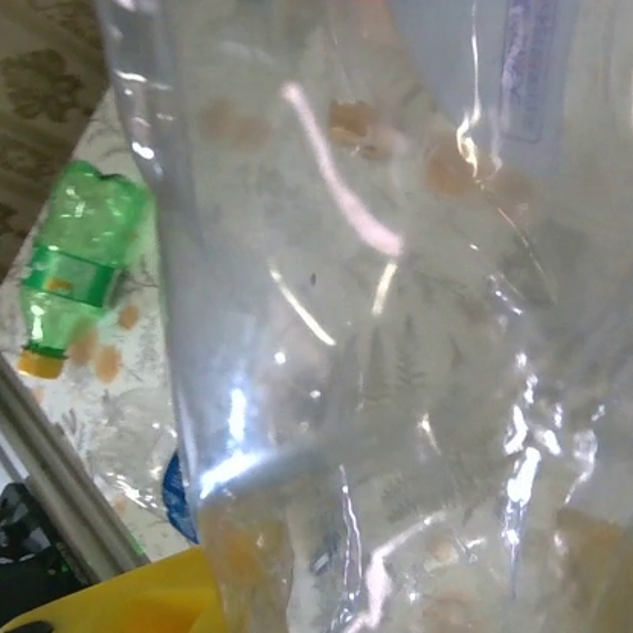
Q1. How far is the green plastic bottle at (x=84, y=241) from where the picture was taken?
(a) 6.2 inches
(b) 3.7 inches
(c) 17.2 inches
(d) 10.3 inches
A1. (c) 17.2 inches

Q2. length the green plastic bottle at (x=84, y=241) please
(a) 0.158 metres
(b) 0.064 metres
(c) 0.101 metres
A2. (a) 0.158 metres

